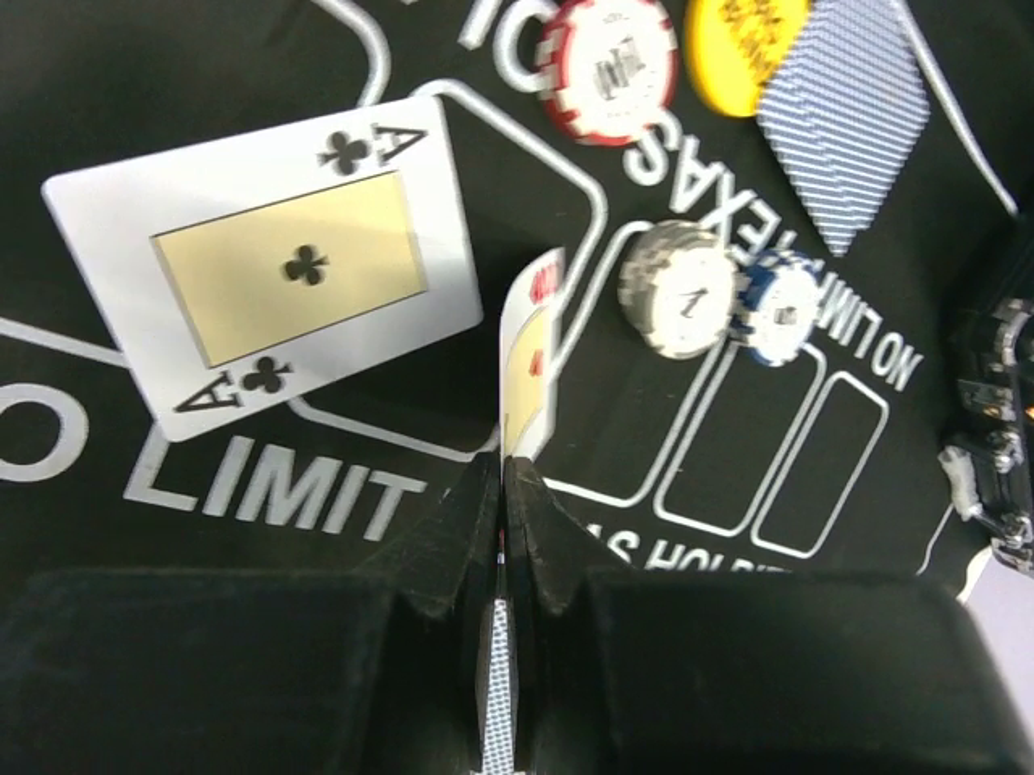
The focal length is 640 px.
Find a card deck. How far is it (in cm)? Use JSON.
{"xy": [264, 265], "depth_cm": 14.9}
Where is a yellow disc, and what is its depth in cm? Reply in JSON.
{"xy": [737, 39], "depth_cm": 19.7}
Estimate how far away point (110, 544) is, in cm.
15.1
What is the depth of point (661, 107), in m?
0.20
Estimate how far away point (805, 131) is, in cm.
22.8
